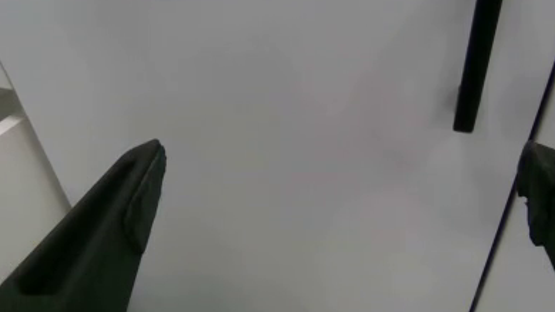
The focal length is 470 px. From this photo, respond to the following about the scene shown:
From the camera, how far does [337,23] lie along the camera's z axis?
259mm

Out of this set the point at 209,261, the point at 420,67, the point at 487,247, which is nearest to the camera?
the point at 420,67

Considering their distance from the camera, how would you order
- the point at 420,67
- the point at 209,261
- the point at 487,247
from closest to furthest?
the point at 420,67 → the point at 487,247 → the point at 209,261

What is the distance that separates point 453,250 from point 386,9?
0.188m

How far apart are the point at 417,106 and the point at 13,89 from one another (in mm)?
333

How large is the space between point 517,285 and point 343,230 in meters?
0.138

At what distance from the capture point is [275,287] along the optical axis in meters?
0.451

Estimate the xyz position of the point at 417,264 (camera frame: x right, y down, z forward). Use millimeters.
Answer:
(110, 85, 359)

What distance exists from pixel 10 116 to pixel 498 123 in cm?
41.7

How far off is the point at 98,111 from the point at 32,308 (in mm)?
331

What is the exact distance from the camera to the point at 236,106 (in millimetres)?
326

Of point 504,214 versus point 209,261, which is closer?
point 504,214

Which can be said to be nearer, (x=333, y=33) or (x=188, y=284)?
(x=333, y=33)

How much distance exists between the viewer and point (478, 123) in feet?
0.874

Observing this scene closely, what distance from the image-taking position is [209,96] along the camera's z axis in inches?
12.91

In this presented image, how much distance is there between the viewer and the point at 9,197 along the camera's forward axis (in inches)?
17.90

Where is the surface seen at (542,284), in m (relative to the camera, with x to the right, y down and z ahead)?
(0.195, 0.095, 0.328)

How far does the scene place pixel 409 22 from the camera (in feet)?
0.801

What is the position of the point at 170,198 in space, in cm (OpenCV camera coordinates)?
(-9.5, 3.8, 42.3)

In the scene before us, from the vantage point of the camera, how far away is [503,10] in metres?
0.224

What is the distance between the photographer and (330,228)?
370mm

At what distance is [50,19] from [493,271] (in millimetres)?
367
